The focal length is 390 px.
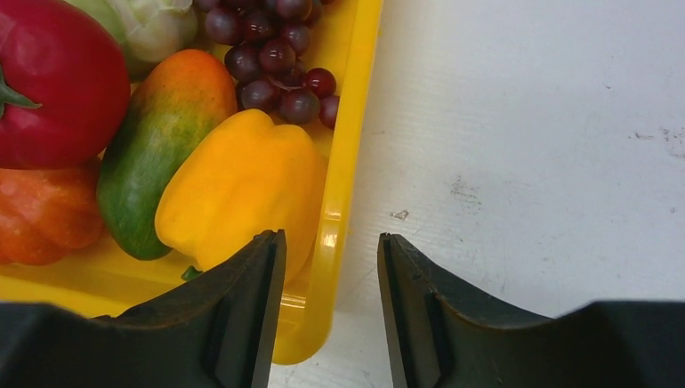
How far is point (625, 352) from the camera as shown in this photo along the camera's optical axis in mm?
31

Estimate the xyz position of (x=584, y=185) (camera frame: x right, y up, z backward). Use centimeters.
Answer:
(13.4, 0.5, -21.4)

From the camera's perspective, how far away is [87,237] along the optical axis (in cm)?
21.9

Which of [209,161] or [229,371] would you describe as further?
[209,161]

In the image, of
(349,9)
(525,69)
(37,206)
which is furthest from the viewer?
(349,9)

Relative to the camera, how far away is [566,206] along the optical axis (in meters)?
0.21

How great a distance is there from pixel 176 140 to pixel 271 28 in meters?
0.08

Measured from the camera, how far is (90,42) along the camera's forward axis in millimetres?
163

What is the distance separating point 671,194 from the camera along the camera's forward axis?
207 millimetres

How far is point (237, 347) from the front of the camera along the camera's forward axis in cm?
8.2

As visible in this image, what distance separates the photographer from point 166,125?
7.68 inches

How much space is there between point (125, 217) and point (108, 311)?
4.7 cm

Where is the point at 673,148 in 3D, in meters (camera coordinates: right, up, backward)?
(0.182, 0.025, -0.212)

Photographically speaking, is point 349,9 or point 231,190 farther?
point 349,9

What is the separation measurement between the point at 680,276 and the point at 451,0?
204mm

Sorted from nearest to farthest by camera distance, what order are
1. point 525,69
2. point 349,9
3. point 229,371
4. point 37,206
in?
1. point 229,371
2. point 37,206
3. point 525,69
4. point 349,9

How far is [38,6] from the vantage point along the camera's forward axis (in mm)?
154

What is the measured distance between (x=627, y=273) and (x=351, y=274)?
5.73 inches

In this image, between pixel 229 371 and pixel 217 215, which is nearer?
pixel 229 371

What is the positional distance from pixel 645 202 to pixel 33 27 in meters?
0.30

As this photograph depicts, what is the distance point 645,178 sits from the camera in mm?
210

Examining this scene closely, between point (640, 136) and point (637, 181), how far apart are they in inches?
1.04

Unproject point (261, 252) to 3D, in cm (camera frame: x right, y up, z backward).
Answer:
(-2.4, -1.7, -11.5)
